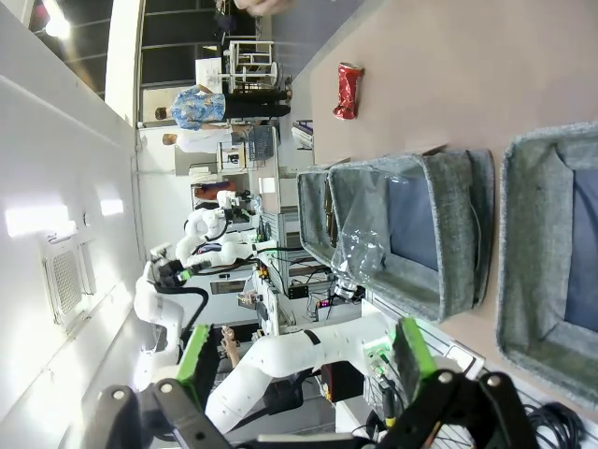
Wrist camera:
Which of the two, the surface at 523,96 or the surface at 245,107, is further from the camera?

The surface at 245,107.

Checking: how far is the surface at 279,104 from my camera right now in meters?

4.19 metres.

Estimate the distance between the camera and the surface at 172,61. Use meters.

4.83 metres.

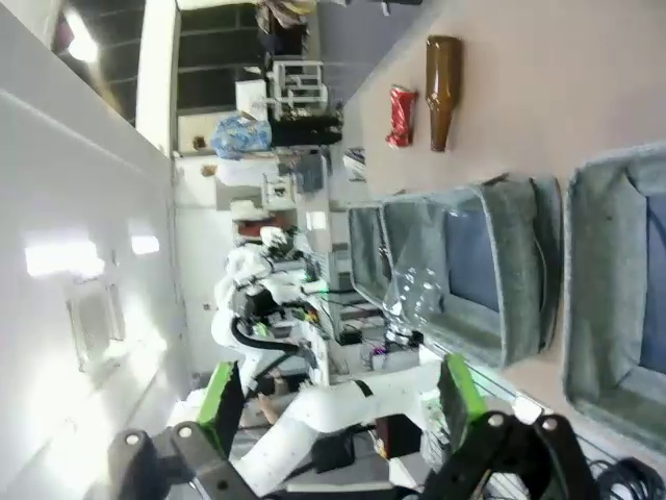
Which of the two, the surface at 176,118 or the surface at 648,246, is further from the camera?

The surface at 176,118.

Checking: how far is the surface at 471,308 from my camera right now in meters?

0.57 metres.

Estimate the distance between the camera and the surface at 358,333. Use meters.

2.38 metres.

